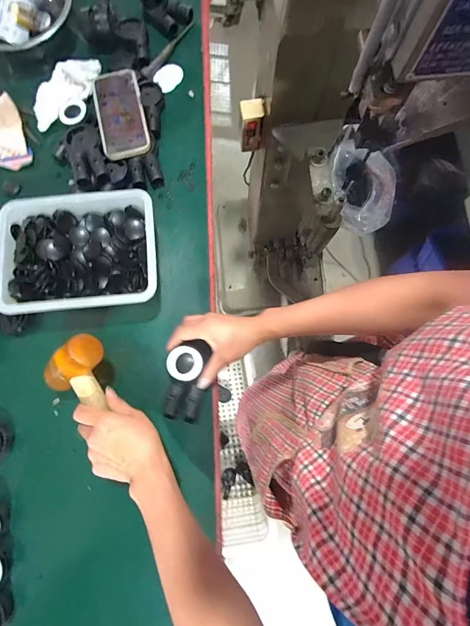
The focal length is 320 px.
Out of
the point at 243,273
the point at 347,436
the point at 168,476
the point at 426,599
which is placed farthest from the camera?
the point at 243,273

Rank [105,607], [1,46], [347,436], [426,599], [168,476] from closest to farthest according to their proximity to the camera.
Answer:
[426,599]
[347,436]
[168,476]
[105,607]
[1,46]

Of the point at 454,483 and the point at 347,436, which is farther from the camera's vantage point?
the point at 347,436

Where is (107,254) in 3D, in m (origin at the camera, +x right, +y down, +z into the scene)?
(-0.201, -0.093, 0.508)

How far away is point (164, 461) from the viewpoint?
389 millimetres

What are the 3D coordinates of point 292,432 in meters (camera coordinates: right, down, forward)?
(0.081, 0.169, 0.455)

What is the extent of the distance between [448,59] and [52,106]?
0.61 metres

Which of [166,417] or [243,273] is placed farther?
[243,273]

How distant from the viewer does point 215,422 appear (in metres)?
0.50

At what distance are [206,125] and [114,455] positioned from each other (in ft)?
1.85

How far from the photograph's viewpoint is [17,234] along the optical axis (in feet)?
1.64

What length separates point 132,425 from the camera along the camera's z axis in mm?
401

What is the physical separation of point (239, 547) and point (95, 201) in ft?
3.18

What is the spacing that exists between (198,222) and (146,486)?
400 mm

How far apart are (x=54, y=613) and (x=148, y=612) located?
13.4 centimetres

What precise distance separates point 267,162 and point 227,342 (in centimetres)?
52.1

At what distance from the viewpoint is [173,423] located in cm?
48.6

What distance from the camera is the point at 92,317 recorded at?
0.53 meters

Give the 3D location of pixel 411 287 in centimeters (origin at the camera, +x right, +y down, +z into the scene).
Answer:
(20.4, -3.0, 37.3)

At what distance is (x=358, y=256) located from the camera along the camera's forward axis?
1399mm

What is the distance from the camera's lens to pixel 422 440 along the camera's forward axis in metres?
0.21

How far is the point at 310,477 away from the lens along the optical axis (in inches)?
11.52
